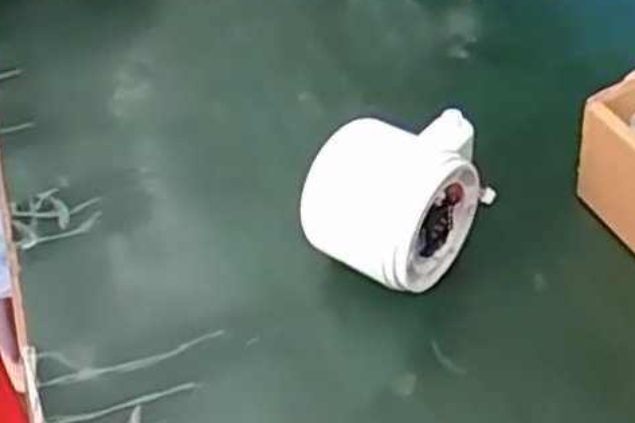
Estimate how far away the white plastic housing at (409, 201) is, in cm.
36.7
